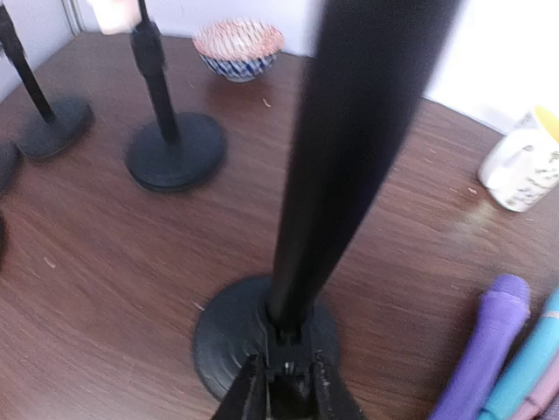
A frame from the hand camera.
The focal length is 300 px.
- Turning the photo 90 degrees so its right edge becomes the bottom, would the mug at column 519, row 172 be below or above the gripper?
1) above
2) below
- 2
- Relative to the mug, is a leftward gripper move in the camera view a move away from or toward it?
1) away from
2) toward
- 1
